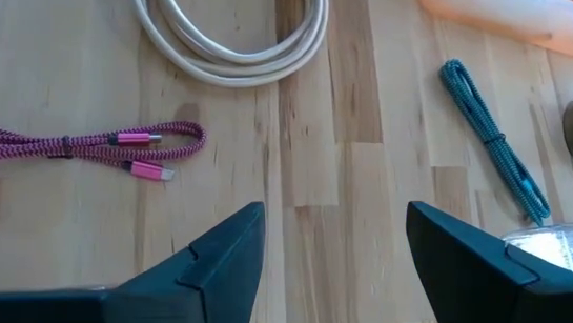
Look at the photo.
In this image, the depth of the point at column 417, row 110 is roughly 30 centimetres.
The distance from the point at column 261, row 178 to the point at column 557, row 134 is 32 centimetres.
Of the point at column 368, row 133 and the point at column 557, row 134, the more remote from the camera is the point at column 557, row 134.
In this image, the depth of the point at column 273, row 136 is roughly 26 centimetres.
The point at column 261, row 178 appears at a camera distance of 25 centimetres.
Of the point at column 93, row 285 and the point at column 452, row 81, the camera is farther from the point at column 452, row 81.
